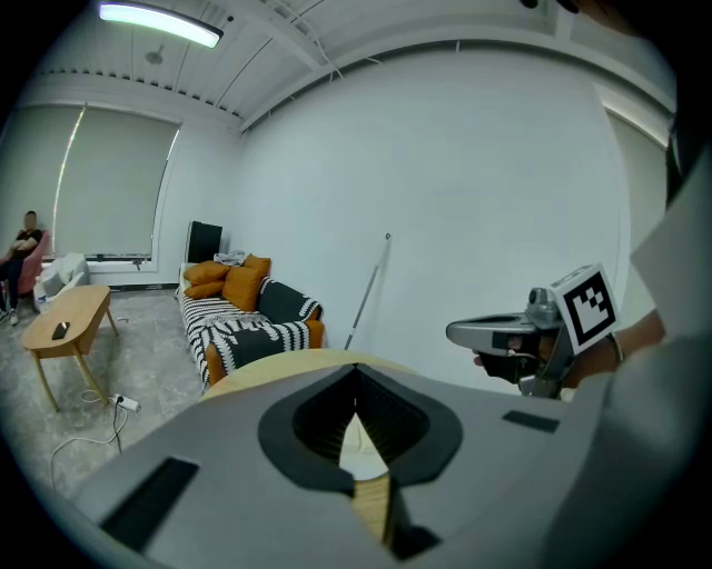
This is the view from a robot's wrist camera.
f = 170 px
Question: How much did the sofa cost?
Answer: Can't tell from the photo

Question: What's the front-to-back distance from point column 466, row 259 to point column 236, row 295, relative to the camera? (Unit: cm) Round it. Spell it out.
Answer: sixty-one centimetres

Question: If you measured from the camera, would the spot located at column 352, row 436 or point column 395, row 198 be closer?
Answer: the spot located at column 352, row 436

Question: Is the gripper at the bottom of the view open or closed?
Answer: The gripper's tips look closed or nearly closed.

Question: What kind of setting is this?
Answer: An indoor room with white walls

